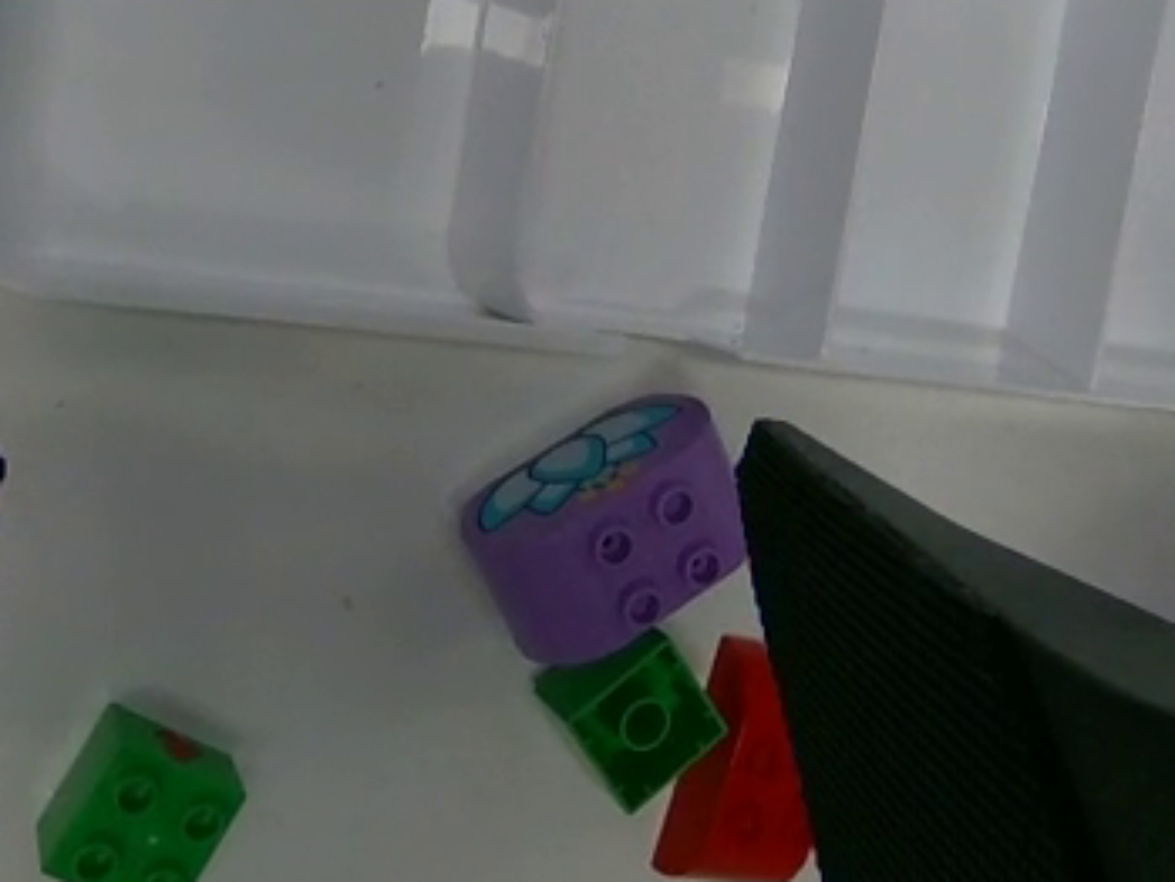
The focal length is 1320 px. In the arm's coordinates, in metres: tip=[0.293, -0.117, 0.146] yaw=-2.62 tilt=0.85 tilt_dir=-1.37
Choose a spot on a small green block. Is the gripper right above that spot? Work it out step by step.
Small green block: pixel (136, 819)
Where the gripper would land: (178, 311)
Gap right in the image ≈ -0.011 m
Gap up in the image ≈ -0.103 m
Image right, in the arm's axes = (cos(yaw), sin(yaw)) = (cos(-2.62), sin(-2.62)) = (-0.867, -0.498)
Image up, in the arm's axes = (-sin(yaw), cos(yaw)) = (0.498, -0.867)
Move = gap right × image right + gap up × image up = -0.011 × (-0.867, -0.498) + (-0.103) × (0.498, -0.867) = (-0.042, 0.095) m
New position = tip + move = (0.293, -0.117) + (-0.042, 0.095) = (0.251, -0.022) m
Length of the move = √((-0.042)² + 0.095²) = 0.104 m
Lined up (within 0.02 m)? 0.104 ≥ 0.02, so no
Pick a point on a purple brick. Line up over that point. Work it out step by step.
Purple brick: pixel (594, 540)
Where the gripper would land: (178, 311)
Gap right in the image ≈ 0.081 m
Gap up in the image ≈ -0.046 m
Image right, in the arm's axes = (cos(yaw), sin(yaw)) = (cos(-2.62), sin(-2.62)) = (-0.867, -0.498)
Image up, in the arm's axes = (-sin(yaw), cos(yaw)) = (0.498, -0.867)
Move = gap right × image right + gap up × image up = 0.081 × (-0.867, -0.498) + (-0.046) × (0.498, -0.867) = (-0.093, 0.000) m
New position = tip + move = (0.293, -0.117) + (-0.093, 0.000) = (0.200, -0.117) m
Length of the move = √((-0.093)² + 0.000²) = 0.093 m
Lined up before the move (within 0.02 m)? 0.093 ≥ 0.02, so no
